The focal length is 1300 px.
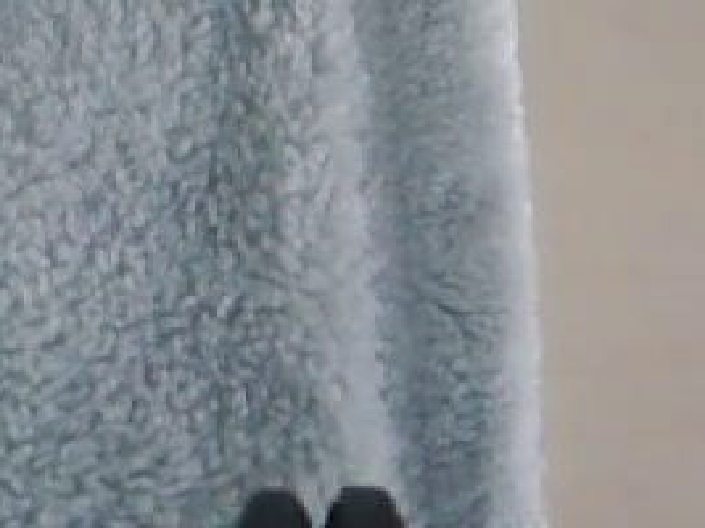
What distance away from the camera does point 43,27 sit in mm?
156

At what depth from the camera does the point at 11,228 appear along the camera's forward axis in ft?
0.509

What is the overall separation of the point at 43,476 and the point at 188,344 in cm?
2.3

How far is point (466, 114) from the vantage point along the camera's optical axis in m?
0.165

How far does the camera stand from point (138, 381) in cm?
15.7

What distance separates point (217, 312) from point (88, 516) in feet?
0.094

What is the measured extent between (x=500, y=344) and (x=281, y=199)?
0.110 feet

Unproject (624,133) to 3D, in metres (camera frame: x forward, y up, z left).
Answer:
(0.169, 0.017, -0.035)

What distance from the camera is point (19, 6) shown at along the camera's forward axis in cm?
15.6

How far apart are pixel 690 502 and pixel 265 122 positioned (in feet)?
0.240

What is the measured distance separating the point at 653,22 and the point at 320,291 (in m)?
0.056

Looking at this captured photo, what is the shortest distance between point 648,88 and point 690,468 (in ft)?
0.162

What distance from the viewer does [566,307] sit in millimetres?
167

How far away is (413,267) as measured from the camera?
163 millimetres

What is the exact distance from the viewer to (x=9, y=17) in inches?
6.14

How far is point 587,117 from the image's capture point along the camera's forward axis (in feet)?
0.551

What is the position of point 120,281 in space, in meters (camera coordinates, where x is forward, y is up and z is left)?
(0.157, -0.002, 0.028)

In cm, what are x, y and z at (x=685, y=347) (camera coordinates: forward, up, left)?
(17.0, -1.1, -4.3)
